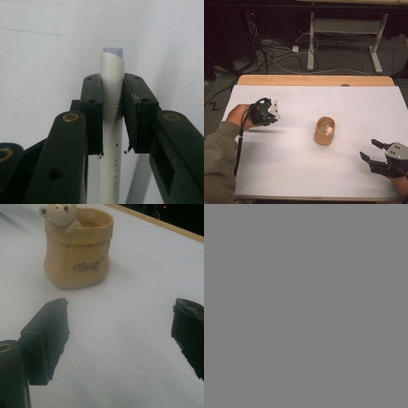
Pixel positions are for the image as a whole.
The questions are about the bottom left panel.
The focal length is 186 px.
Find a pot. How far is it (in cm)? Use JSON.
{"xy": [78, 245], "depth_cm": 19.9}
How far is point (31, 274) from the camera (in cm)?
24.6
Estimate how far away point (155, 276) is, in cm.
27.7
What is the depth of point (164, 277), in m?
0.277
